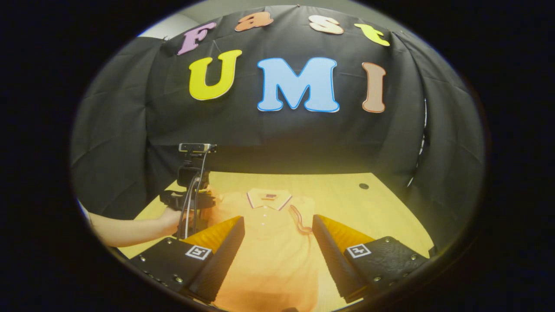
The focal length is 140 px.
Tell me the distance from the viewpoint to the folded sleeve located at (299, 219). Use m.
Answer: 0.389 metres from the camera.
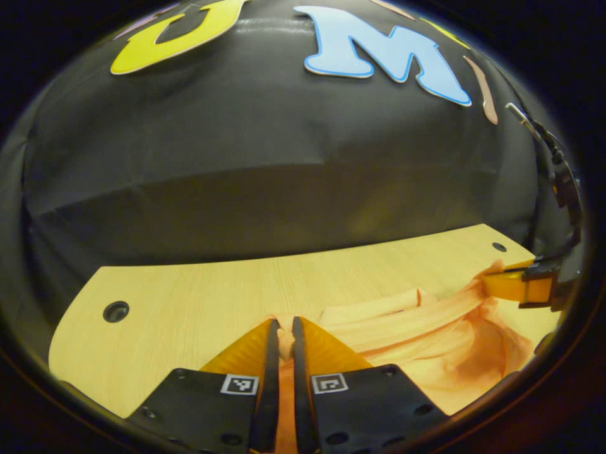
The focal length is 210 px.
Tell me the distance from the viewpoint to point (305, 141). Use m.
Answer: 0.284 metres from the camera.
